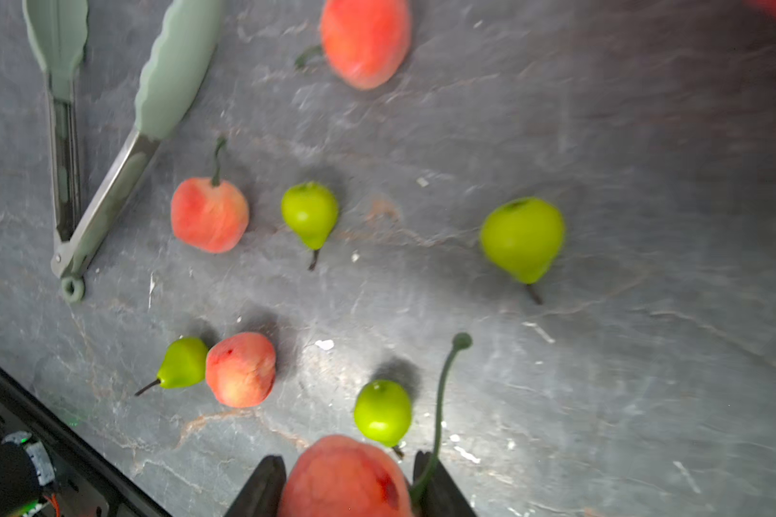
the green pear near [180, 372] offset from the fingertips along pointing direction ... 0.103 m.
finger-to-peach near [241, 358] gap ... 0.108 m.
the green pear near [180, 372] side relative to gripper (left/right) ... Left.
